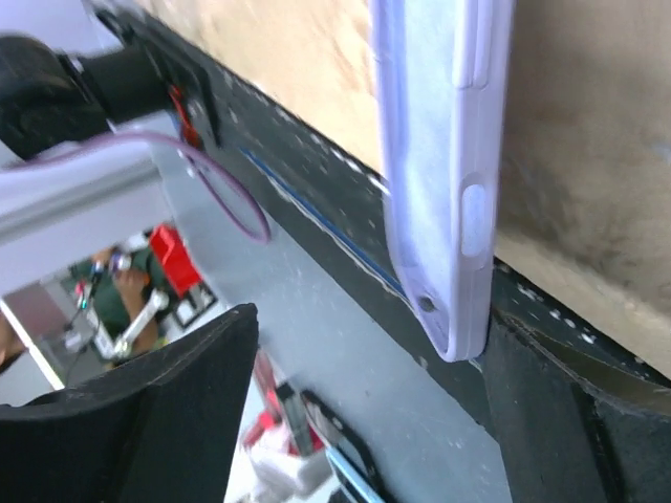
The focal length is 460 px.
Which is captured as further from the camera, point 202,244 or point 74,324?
point 74,324

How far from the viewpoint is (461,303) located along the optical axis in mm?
122

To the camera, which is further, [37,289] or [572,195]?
[37,289]

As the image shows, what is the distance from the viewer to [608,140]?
0.12 metres

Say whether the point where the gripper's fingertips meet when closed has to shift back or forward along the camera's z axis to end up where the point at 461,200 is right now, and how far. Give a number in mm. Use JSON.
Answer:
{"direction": "back", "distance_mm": 42}

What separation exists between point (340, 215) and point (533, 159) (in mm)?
149

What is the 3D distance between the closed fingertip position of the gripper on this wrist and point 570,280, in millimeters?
77

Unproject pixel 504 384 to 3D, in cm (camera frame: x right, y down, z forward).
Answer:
(4.5, 3.5, 11.6)

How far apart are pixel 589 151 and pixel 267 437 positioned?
847 millimetres

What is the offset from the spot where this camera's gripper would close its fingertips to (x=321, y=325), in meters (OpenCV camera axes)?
(-0.021, 0.040, 0.271)

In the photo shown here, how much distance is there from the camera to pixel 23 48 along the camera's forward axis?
0.37m

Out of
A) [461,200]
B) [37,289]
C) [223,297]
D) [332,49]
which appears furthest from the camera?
[37,289]

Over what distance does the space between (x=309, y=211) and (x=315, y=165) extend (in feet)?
0.13

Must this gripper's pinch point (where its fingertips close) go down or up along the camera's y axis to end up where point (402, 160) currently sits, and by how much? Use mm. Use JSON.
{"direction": "up", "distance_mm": 58}

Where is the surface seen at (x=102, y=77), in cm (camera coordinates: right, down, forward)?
(-19.4, -14.6, 39.4)

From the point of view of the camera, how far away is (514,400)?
0.11 m

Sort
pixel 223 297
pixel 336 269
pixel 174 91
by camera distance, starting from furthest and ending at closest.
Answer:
pixel 223 297
pixel 174 91
pixel 336 269

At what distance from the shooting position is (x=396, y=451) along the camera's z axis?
40.6cm

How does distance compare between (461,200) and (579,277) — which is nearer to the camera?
(461,200)

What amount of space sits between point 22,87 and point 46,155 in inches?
2.35

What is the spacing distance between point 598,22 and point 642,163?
0.04 m

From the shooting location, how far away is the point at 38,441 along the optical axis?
0.175 feet

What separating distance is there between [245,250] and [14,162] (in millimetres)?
223

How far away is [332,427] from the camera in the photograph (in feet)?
1.75

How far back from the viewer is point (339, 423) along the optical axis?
20.73 inches

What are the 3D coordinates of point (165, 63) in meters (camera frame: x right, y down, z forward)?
(-0.147, -0.163, 0.407)

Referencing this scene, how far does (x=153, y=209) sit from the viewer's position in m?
0.98
